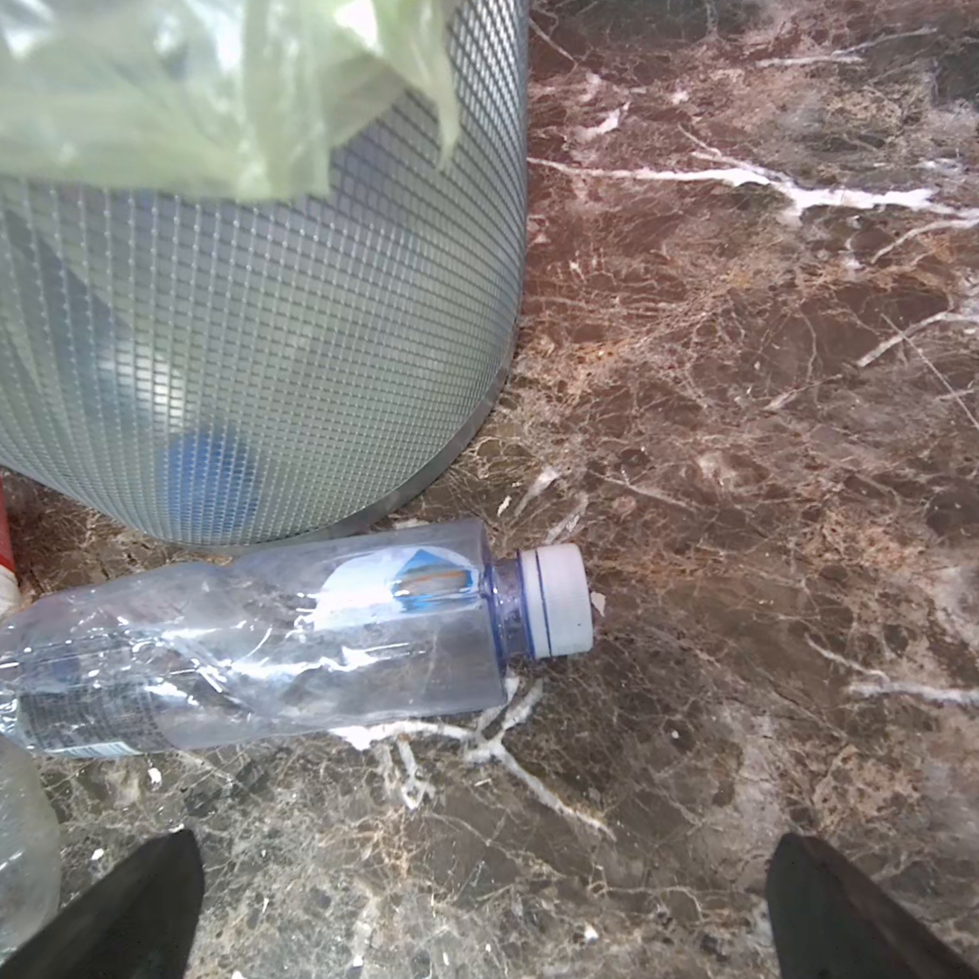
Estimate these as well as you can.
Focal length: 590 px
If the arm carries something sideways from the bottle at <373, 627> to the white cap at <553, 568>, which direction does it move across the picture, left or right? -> right
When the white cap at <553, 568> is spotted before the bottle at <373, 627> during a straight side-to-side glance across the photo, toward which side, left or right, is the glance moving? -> left
